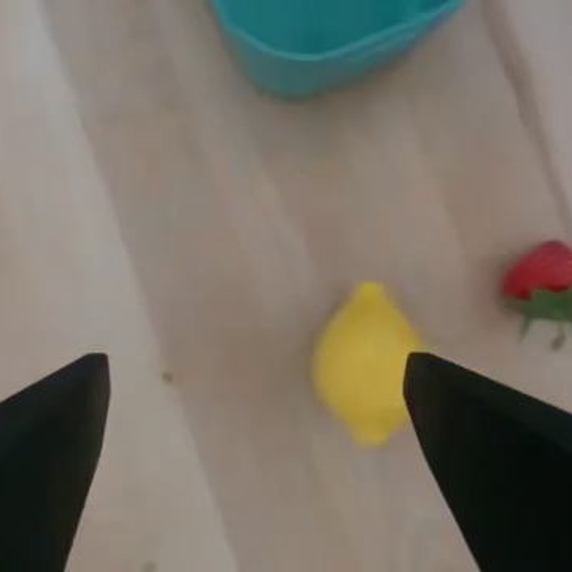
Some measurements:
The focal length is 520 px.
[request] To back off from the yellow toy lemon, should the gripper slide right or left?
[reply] left
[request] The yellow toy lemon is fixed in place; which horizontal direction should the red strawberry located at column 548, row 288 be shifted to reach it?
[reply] left
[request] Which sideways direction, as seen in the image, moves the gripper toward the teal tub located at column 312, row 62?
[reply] right
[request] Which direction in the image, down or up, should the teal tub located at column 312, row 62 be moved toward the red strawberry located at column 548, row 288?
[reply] down
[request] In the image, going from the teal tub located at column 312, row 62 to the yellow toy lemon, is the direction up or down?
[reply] down
